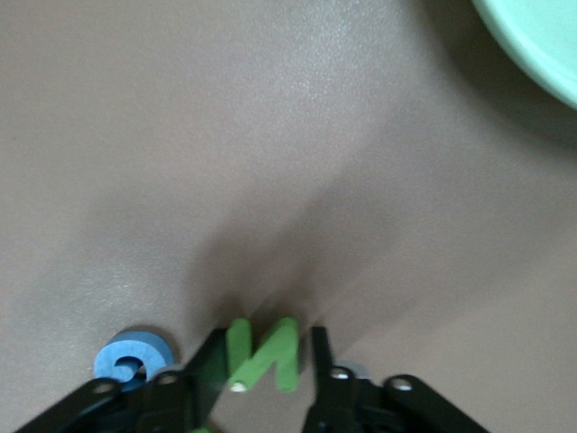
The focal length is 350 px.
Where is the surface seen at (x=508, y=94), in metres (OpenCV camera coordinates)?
(0.088, -0.050, 0.139)

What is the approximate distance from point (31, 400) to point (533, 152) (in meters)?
0.245

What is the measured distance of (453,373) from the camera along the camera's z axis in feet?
0.528

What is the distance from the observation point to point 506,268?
0.153 m

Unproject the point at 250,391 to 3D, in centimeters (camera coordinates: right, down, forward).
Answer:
(-1.9, 8.0, 15.9)

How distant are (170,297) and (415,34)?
5.78 inches

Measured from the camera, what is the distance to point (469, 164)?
0.145m

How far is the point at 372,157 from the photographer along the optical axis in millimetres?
144

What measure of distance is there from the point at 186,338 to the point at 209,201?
0.062 m

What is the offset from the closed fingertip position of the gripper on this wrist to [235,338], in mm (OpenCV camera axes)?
(-12, -9, -17)

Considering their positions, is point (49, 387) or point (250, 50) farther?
point (49, 387)

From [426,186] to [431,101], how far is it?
0.034 meters

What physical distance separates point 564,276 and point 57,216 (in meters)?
0.222

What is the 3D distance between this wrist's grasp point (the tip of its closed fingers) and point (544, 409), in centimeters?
13.6

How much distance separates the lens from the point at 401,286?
153 mm

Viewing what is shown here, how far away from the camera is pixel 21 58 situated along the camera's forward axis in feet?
0.437

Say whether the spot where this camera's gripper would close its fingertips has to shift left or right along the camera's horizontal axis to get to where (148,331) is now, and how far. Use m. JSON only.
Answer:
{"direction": "left", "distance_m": 0.052}

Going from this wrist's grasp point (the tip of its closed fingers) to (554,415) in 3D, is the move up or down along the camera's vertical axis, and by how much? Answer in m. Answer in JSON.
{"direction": "down", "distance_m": 0.035}

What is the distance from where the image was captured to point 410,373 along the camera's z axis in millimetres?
160

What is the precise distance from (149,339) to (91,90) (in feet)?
0.343

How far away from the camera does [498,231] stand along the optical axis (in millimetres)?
150

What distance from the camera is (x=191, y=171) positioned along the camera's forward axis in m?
0.142

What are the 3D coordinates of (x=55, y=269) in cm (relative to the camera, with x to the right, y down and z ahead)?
(-10.0, 2.2, 14.7)
